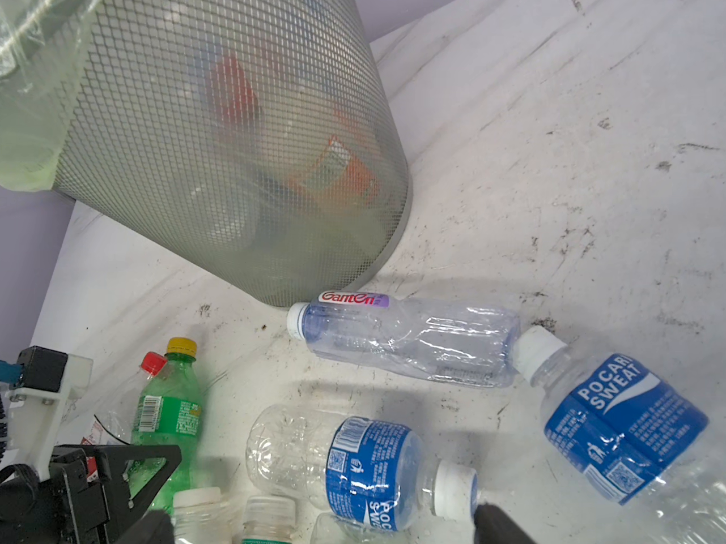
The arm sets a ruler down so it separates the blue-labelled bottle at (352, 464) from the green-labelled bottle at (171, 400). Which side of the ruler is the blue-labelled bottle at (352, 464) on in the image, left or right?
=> Right
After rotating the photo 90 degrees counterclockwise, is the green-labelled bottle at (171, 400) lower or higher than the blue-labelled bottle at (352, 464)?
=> Lower
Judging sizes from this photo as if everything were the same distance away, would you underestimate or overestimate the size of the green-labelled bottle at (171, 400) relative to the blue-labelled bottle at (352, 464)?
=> Underestimate
